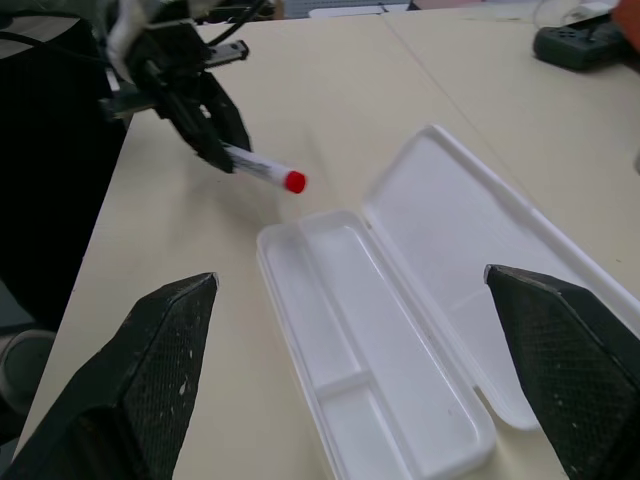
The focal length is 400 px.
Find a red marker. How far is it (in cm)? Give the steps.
Location: (252, 164)
Endpoints: (229, 154), (304, 185)
Size in pixels = √((304 − 229)² + (185 − 154)²) = 81 px
True size ≈ 6.3 cm
Distance = focal length × true size / size in pixels = 400 × 6.3 / 81 = 31.1 cm
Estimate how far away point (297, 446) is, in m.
0.217
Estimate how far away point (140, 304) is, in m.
0.076
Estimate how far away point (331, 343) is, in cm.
25.7
